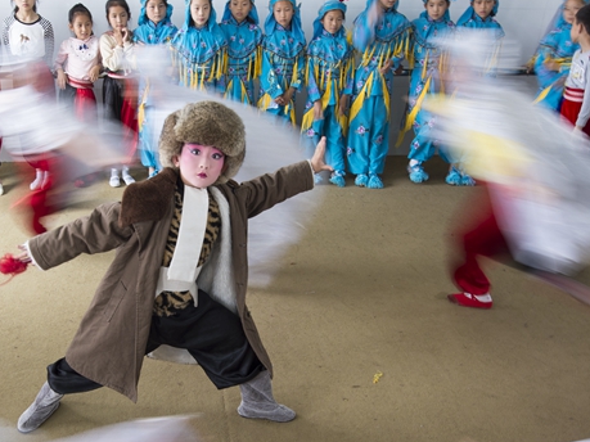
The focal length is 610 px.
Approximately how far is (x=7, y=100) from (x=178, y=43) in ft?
3.91

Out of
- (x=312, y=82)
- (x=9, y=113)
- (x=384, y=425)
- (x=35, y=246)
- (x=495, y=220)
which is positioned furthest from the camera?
(x=312, y=82)

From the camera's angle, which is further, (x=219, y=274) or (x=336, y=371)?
(x=336, y=371)

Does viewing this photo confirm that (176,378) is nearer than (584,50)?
Yes

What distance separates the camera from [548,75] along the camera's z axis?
445 cm

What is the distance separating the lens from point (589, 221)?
2.53m

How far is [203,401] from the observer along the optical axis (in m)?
2.25

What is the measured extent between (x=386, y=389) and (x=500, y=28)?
310cm

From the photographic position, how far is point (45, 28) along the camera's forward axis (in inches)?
157

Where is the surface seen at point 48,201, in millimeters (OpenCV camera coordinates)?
(-1276, -105, 3000)

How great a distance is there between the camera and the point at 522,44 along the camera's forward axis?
5.13 m

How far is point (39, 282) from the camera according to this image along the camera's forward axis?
2939mm

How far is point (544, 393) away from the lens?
2535 millimetres

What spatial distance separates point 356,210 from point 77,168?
1.86 m

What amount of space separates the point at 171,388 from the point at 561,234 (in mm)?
1567

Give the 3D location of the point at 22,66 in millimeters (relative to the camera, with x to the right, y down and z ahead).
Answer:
(-1729, -990, 3666)

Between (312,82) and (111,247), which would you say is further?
(312,82)

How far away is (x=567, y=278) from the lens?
2795mm

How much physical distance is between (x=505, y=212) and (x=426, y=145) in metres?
2.28

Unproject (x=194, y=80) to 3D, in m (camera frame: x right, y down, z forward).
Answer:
(-0.69, -0.95, 4.10)

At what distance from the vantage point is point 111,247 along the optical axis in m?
1.70

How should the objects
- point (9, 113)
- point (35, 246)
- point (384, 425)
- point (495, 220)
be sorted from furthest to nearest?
point (9, 113), point (495, 220), point (384, 425), point (35, 246)

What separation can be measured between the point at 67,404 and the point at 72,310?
2.22 feet
